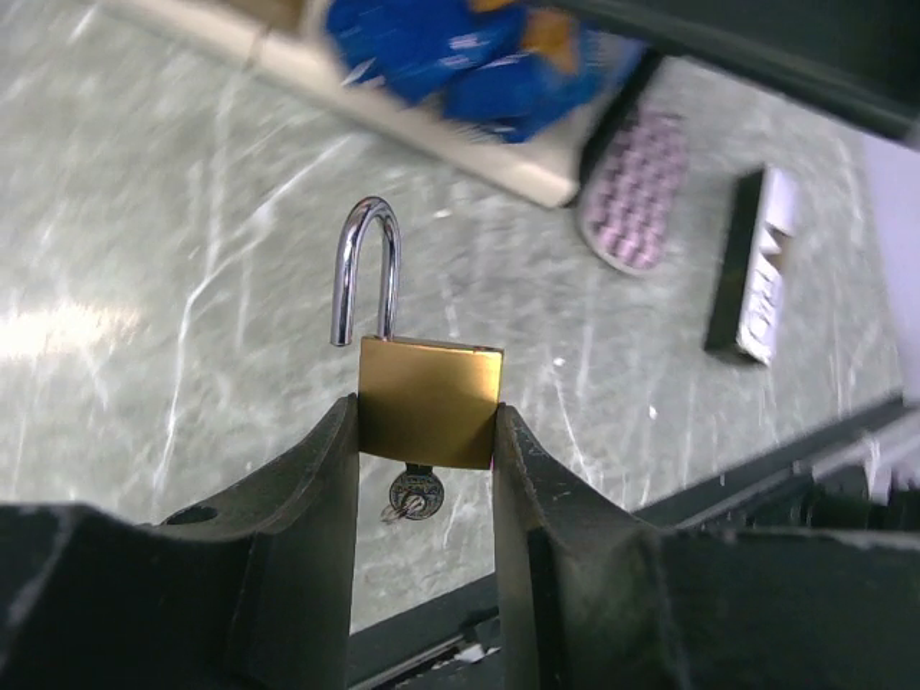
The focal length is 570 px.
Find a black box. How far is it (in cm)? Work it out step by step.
Location: (749, 291)
Endpoints: (723, 257), (782, 269)
Size in the image = sqrt((782 - 723)^2 + (269 - 257)^2) = 60 px
Actual size ≈ 5.2 cm
Depth = focal length * actual size / size in the image = 570 * 5.2 / 60 = 49.4 cm
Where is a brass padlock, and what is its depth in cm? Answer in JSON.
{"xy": [426, 391], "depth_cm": 13.9}
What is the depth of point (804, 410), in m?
0.58
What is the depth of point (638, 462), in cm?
46.6
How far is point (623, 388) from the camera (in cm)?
46.3
